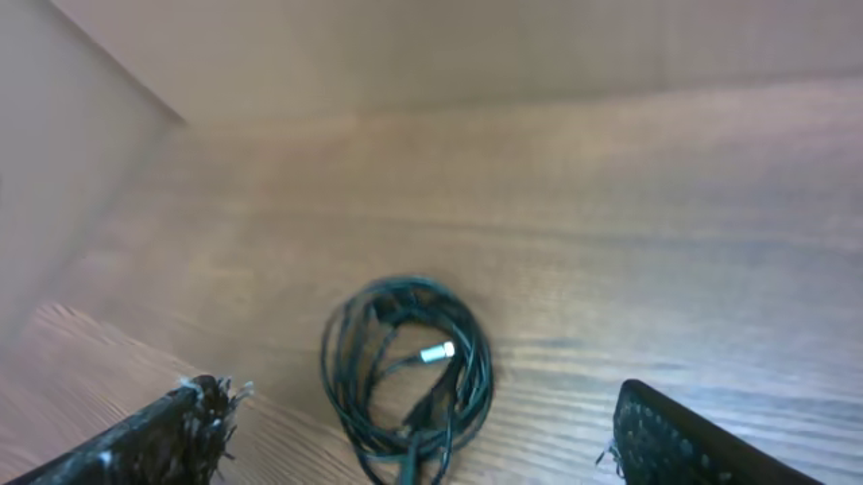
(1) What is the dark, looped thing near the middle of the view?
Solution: A coiled cable
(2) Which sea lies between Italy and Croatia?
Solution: The Adriatic Sea lies between Italy and Croatia.
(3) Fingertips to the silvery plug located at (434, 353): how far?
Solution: 0.281 m
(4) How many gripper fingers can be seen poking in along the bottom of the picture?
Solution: Two
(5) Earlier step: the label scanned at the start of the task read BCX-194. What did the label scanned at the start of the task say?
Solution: The label scanned at the start read BCX-194.
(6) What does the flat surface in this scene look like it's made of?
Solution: Wood, with visible grain
